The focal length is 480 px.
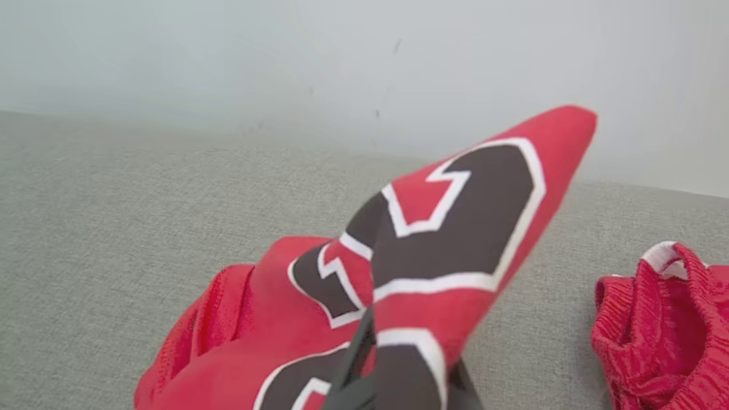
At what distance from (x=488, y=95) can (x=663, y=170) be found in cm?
24.0

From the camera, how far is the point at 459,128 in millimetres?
634

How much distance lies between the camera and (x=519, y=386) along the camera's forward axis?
8.90 inches

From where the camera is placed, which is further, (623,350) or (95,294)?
(95,294)

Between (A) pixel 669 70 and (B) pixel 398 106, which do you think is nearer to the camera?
(A) pixel 669 70

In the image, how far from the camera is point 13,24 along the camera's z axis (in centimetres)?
76.0

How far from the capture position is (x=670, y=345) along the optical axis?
0.200 meters

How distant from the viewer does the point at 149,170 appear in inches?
16.70

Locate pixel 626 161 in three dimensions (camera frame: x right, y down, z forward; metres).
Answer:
(0.328, -0.056, 0.588)

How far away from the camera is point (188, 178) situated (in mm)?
409

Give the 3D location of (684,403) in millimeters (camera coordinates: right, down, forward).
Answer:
(125, 76, 165)

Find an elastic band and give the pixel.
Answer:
(722, 366)

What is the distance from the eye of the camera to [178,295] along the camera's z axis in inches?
12.35

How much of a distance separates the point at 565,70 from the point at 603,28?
0.055 meters

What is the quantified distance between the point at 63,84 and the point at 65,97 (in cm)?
2.4

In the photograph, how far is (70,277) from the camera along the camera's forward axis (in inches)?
13.28

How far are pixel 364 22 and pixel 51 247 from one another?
405 millimetres
